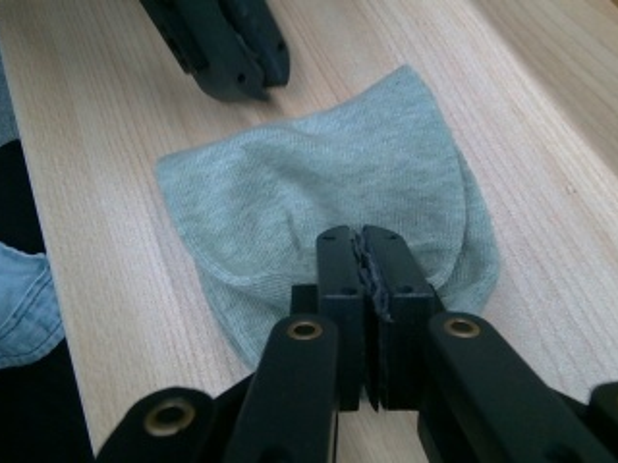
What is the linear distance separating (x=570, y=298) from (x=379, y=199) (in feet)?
0.209

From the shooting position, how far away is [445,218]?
0.103 m

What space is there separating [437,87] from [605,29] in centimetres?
6.5

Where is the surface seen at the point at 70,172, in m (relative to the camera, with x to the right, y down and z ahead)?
(-0.085, -0.021, 0.152)

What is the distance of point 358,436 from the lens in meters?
0.112

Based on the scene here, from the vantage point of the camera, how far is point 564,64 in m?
0.143

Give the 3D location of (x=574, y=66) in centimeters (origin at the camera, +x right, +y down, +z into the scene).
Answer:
(9.3, -5.8, 14.3)

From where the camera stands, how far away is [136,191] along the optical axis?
0.146m

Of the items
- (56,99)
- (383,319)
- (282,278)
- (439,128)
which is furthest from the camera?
(56,99)

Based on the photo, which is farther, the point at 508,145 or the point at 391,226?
the point at 508,145

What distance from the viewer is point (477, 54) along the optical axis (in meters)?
0.149

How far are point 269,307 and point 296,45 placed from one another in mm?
107

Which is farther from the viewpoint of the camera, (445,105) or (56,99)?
(56,99)

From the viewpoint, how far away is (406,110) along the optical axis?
12.1cm

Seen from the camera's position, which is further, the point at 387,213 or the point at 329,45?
the point at 329,45

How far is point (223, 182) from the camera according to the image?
0.102m

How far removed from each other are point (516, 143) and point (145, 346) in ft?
0.437

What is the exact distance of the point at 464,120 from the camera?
0.140 m

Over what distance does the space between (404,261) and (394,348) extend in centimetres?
1.8

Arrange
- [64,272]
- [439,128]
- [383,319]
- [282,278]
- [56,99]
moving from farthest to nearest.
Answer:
[56,99]
[64,272]
[439,128]
[282,278]
[383,319]

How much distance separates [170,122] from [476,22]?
11.9cm

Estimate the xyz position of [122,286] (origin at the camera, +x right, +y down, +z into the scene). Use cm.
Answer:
(-5.9, 1.7, 13.5)

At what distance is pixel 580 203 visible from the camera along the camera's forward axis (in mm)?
126
